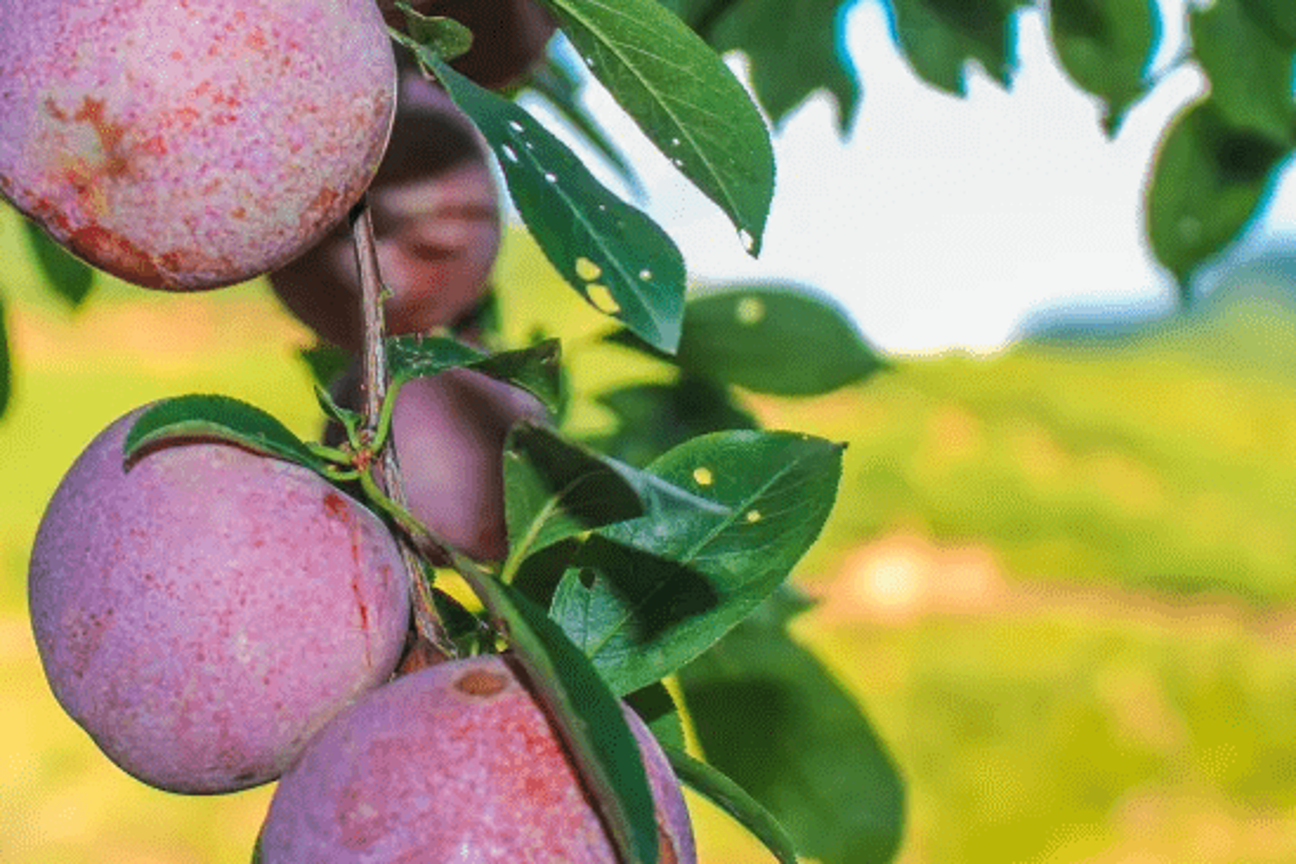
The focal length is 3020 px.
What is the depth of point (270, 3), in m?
0.349
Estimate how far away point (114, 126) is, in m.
0.353
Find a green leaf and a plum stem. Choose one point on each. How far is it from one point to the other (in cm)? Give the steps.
Green leaf: pixel (581, 725), depth ≈ 33.4 cm
Plum stem: pixel (381, 428), depth ≈ 37.6 cm
Offset in the image plane ≈ 3.9 cm
Depth offset = 37.6 - 33.4 = 4.2 cm
Distance = sqrt(offset in the image plane^2 + depth offset^2) = sqrt(3.9^2 + 4.2^2) = 5.7 cm
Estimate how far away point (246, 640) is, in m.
0.367
